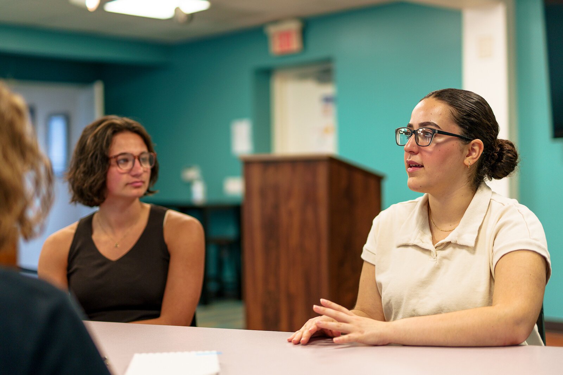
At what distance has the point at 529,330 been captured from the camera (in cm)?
138

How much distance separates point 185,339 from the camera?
1.43 metres

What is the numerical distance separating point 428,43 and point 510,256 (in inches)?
149

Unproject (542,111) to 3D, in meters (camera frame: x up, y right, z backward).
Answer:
(0.55, 1.86, -4.34)

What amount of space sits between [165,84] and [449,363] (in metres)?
6.47

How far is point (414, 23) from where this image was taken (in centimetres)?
506

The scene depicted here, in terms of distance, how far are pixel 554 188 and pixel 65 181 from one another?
3.43 m

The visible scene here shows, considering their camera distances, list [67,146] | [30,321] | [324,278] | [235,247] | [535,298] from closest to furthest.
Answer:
[30,321], [535,298], [324,278], [235,247], [67,146]

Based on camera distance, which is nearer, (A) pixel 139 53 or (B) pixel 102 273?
(B) pixel 102 273

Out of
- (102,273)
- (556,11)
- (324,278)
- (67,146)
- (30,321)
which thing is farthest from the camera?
(67,146)

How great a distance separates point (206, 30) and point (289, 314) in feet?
13.0

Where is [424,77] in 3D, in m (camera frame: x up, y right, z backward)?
(0.91, 1.17, -4.98)

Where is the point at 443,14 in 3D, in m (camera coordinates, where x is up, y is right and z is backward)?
(1.39, 1.30, -4.86)

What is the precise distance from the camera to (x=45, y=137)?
7.52m

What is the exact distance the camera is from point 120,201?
7.14 ft

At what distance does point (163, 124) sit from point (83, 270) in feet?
17.9

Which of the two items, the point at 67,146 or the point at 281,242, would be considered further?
the point at 67,146

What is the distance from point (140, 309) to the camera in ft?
6.65

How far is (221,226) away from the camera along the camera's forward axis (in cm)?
653

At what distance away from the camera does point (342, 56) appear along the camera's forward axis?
18.3ft

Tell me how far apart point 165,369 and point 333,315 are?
41 centimetres

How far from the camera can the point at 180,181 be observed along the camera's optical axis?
280 inches

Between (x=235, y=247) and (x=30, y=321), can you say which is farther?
(x=235, y=247)
